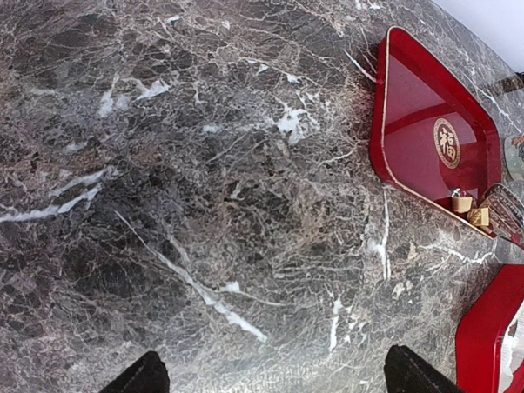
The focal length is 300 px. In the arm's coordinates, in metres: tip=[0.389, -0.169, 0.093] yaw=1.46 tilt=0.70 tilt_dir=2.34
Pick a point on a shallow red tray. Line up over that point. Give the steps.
Shallow red tray: pixel (436, 145)
Going straight down, the gripper lands at: (213, 317)
Offset right in the image: about 0.222 m
Offset up in the image: about 0.132 m
Image right, in the arm's axes = (cos(yaw), sin(yaw)) = (cos(1.46), sin(1.46)) = (0.111, 0.994)
Image up, in the arm's axes = (-sin(yaw), cos(yaw)) = (-0.994, 0.111)
Move = offset right * image right + offset up * image up = 0.222 * (0.111, 0.994) + 0.132 * (-0.994, 0.111) = (-0.107, 0.235) m
Goal = tip + move = (0.389, -0.169) + (-0.107, 0.235) = (0.282, 0.066) m
Length of the move = sqrt((-0.107)^2 + 0.235^2) = 0.258 m
Lined up before moving (within 0.02 m)? 0.258 >= 0.02, so no
